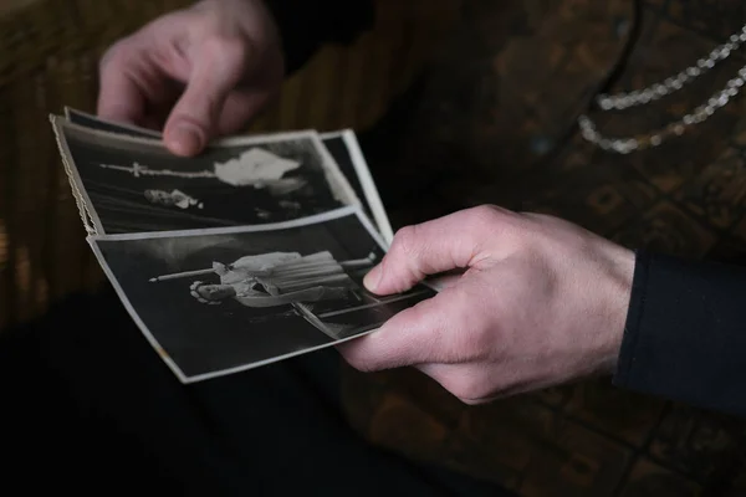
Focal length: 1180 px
Question: Please tell me the depth of the old black and white photograph near column 251, row 290 as seen from the camera. Answer in a sentence.
Answer: In camera coordinates, the old black and white photograph near column 251, row 290 has a depth of 472 millimeters.

